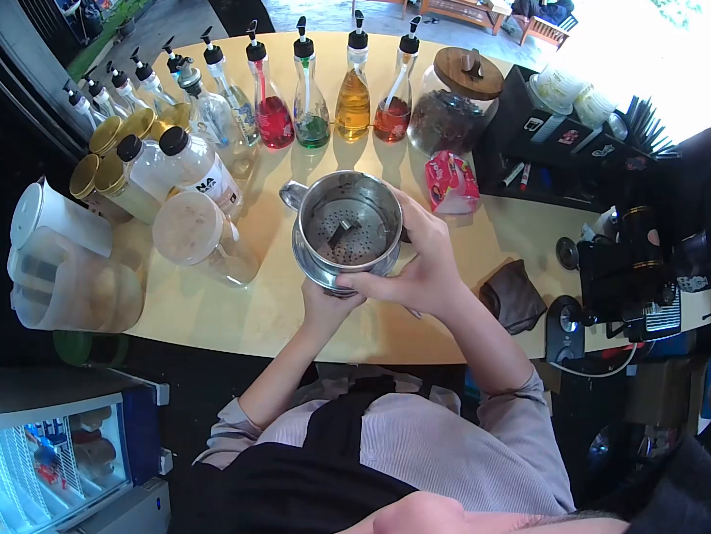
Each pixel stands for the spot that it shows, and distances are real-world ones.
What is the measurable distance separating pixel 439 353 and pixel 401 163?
1.236 feet

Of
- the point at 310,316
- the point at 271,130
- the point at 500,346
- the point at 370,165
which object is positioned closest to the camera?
the point at 500,346

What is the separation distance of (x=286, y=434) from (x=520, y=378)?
11.61 inches

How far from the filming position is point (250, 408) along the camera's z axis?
0.40 meters

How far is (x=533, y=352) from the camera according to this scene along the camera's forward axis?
0.50 m

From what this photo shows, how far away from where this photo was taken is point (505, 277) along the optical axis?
519mm

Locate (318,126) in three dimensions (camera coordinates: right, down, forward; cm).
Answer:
(-7.0, -26.4, 51.4)

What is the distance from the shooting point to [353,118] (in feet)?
1.68

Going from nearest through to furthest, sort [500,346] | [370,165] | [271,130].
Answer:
[500,346] → [271,130] → [370,165]

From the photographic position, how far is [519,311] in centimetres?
51.2

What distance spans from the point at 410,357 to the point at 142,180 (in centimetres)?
54.4

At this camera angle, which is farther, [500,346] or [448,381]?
[448,381]

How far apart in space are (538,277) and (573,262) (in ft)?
0.41

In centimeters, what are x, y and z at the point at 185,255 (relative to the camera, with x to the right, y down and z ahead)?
(-19.4, -1.3, 30.0)

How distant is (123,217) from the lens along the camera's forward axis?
1.653 ft

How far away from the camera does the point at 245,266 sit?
49.8 cm

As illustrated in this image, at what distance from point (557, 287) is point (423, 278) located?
48.2cm

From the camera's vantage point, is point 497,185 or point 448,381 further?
point 448,381

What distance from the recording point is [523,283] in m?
0.52

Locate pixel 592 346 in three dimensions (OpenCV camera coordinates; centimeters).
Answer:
(53.5, 17.7, 49.6)

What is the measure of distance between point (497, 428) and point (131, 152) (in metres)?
0.61

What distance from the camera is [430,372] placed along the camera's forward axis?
2.052 ft

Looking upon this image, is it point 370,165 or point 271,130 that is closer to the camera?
point 271,130
